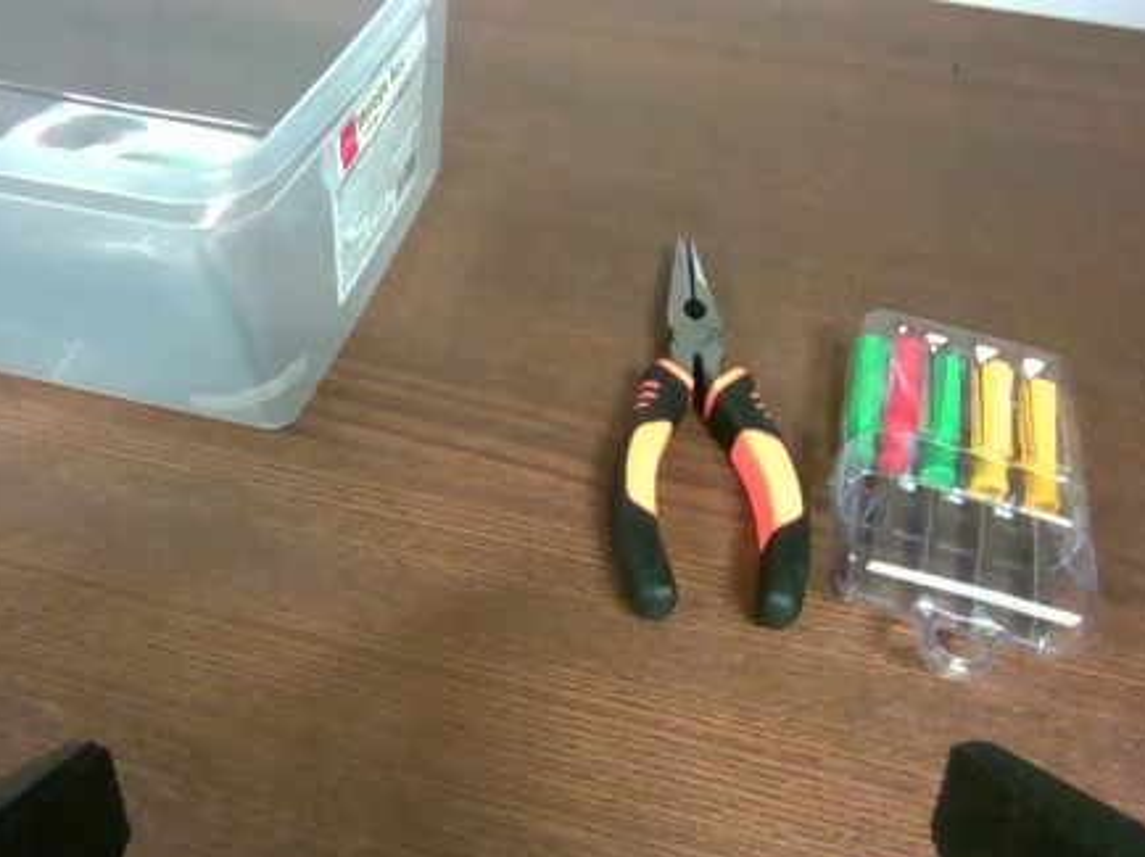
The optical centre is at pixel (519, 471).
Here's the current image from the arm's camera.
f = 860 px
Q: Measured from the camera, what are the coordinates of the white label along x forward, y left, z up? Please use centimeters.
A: 26.4, 4.4, 10.4
